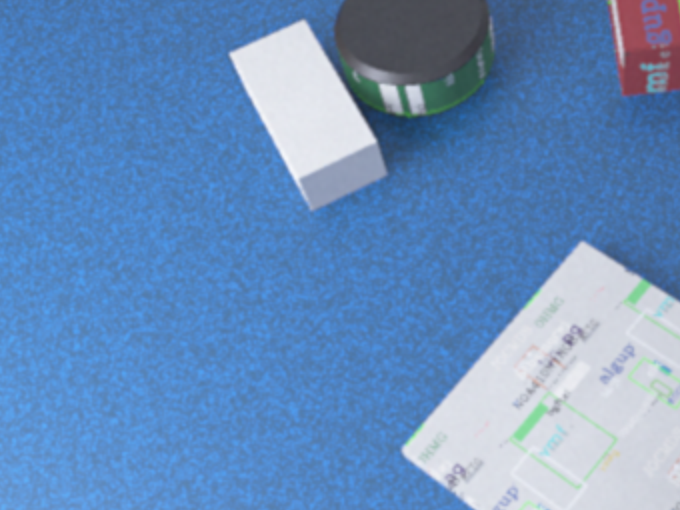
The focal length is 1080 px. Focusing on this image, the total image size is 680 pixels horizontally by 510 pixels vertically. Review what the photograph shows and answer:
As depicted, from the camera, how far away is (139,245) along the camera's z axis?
1.989 ft

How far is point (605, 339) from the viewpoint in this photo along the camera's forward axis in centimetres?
50.7

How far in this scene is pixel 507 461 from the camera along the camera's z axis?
1.596ft

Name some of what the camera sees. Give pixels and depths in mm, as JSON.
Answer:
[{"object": "block", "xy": [309, 115], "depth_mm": 588}, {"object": "can", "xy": [415, 39], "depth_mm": 593}, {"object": "book", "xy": [679, 479], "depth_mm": 463}]

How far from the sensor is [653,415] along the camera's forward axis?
48.1 centimetres

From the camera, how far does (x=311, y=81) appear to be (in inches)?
23.61
